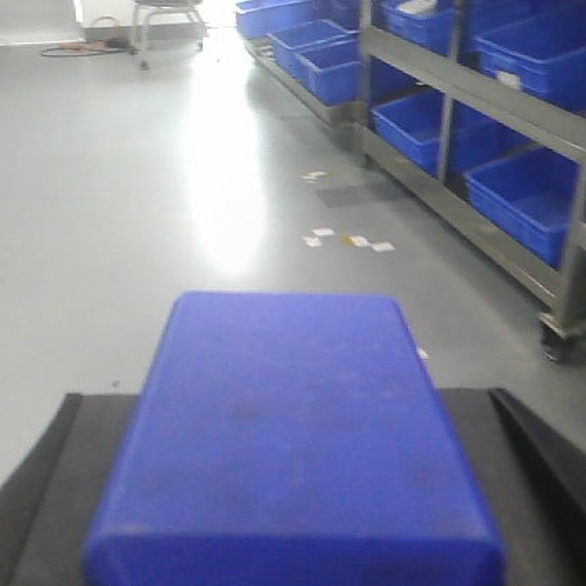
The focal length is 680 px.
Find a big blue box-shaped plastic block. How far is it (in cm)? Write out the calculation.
Location: (290, 470)
Edge pixels: (122, 449), (461, 449)
Size in pixels = 461 - 122 = 339 px
Physical size ~ 4.1 cm
Distance = focal length * physical size / size in pixels = 680 * 4.1 / 339 = 8.2 cm
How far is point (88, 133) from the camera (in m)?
3.331
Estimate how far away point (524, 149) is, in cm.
213.8
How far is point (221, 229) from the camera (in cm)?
240.5
